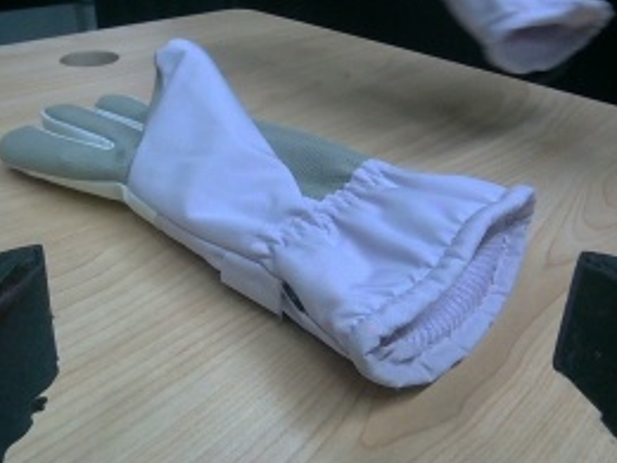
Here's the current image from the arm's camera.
**Question:** How far away from the viewer does point (229, 157) sit? [millimetres] Leave out the unit.
**Answer:** 200

**Question:** How far from the camera would you say point (191, 371) is? [millimetres] Leave out the unit.
**Answer:** 162

**Question:** Find the distance between point (32, 454) and the camera. [millimetres] Leave out the unit.
**Answer:** 131

**Question:** Work out whether point (157, 115) or point (392, 319) is the more distant one.
**Answer:** point (157, 115)

**Question:** I'm trying to tell which is farther from the camera, point (442, 100) or point (153, 176).
**Answer:** point (442, 100)

**Question:** So how far is point (32, 454) from point (442, 100)? [millimetres] Leave out the unit.
**Answer:** 351

